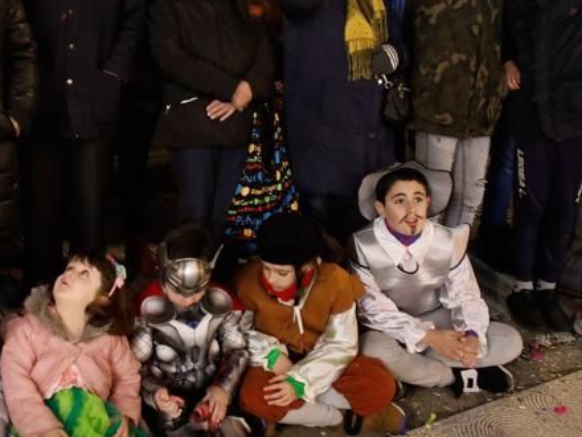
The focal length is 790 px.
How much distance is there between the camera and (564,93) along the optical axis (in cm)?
426

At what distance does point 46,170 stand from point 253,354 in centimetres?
126

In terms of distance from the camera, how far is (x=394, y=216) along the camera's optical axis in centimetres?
370

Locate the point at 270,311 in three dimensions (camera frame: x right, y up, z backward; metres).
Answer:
(-0.10, -0.40, -3.51)

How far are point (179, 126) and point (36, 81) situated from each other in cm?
74

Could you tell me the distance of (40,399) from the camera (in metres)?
2.88

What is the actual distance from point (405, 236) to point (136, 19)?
1609 mm

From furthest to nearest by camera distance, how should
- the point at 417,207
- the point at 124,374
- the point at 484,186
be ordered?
the point at 484,186
the point at 417,207
the point at 124,374

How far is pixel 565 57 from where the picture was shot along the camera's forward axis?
4.24m

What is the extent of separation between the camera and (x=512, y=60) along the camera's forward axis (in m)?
4.41

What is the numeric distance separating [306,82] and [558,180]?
1517 mm

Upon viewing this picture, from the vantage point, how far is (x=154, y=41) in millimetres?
3672

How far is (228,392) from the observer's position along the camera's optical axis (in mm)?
3245

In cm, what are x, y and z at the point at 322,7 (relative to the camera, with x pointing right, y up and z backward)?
(15, 104, -387)

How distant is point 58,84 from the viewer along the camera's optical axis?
3.39 m

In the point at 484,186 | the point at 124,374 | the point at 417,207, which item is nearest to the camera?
the point at 124,374

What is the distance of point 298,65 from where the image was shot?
395 cm

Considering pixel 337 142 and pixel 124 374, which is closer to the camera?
pixel 124 374

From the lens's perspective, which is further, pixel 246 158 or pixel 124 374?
pixel 246 158

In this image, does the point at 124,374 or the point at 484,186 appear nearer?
the point at 124,374

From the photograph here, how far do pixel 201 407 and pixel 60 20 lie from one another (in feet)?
5.71

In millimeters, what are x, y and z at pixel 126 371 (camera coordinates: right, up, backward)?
(-645, -592, -3115)

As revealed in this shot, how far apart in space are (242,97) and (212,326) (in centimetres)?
110
